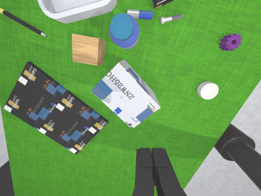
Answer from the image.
For the gear located at [228, 43] and the cap located at [207, 90], which is farther from the camera? -> the cap
In this image, is the book located at [53, 109] over 500 millimetres away from the camera? -> no
What's farther from the viewpoint: the surface at [127, 142] or the box located at [127, 94]? -> the surface at [127, 142]
Depth of the bottle located at [124, 30] from the viewer? Roughly is fine. Say it as you would aloud. -> one hundred fifty-four millimetres
distance from the bolt located at [171, 18] to the box located at [127, 94]? Roughly is fine. Say it as you would aloud. -> one hundred seventy-five millimetres
does the bolt located at [171, 18] exceed 130 millimetres in distance from the camera -> yes
Could you work out the distance between the bottle located at [124, 30] and the gear located at [228, 43]? Roughly is fine. Say it as you would aloud. -> two hundred fifteen millimetres
I'd like to know which is nearer the camera: the cube located at [87, 50] or the surface at [245, 57]. -> the cube located at [87, 50]
